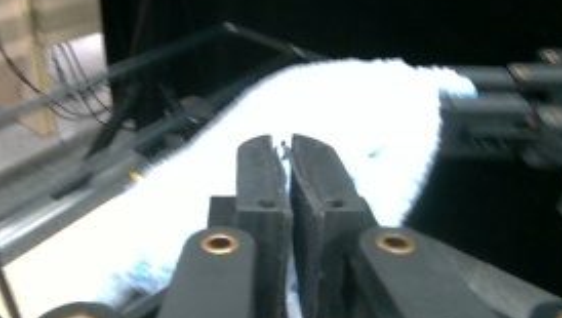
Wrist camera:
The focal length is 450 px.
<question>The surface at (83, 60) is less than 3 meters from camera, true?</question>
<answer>Yes.</answer>
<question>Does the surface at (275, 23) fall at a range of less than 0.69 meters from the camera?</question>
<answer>No.</answer>
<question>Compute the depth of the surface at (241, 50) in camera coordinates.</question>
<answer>1.29 meters.</answer>
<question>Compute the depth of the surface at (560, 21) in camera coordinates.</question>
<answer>0.91 meters.</answer>
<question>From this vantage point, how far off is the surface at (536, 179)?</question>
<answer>1.10 meters.</answer>
